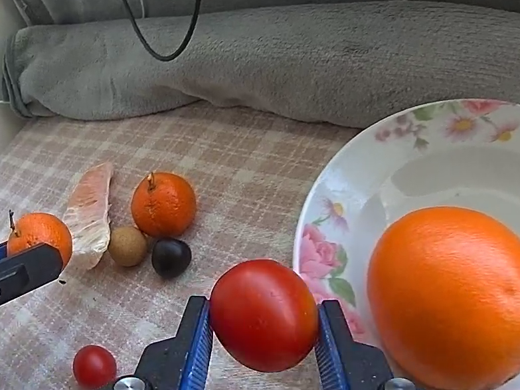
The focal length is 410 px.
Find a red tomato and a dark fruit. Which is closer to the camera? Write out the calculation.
Red tomato: pixel (264, 315), depth ≈ 11.1 cm
Dark fruit: pixel (171, 258), depth ≈ 22.6 cm
Comparison: 11.1 < 22.6
Answer: red tomato
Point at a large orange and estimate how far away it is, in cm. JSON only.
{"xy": [455, 295], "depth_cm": 11.6}
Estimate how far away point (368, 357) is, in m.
0.092
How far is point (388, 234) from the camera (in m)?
0.148
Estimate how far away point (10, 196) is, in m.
0.343
